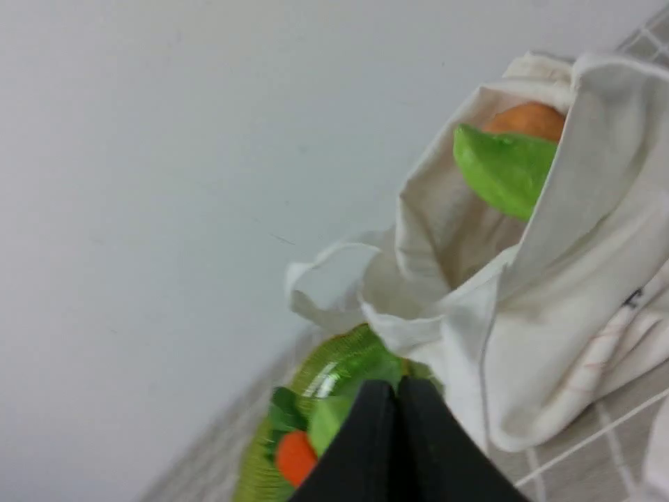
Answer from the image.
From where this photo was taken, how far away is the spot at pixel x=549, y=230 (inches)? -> Somewhere near 11 in.
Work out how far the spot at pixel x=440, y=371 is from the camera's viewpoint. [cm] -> About 36 cm.
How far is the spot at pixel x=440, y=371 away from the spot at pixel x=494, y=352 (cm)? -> 5 cm or so.
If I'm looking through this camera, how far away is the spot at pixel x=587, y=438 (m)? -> Somewhere near 0.30 m.
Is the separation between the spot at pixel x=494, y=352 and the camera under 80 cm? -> Yes.
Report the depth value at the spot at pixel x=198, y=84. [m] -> It's about 0.57 m away.
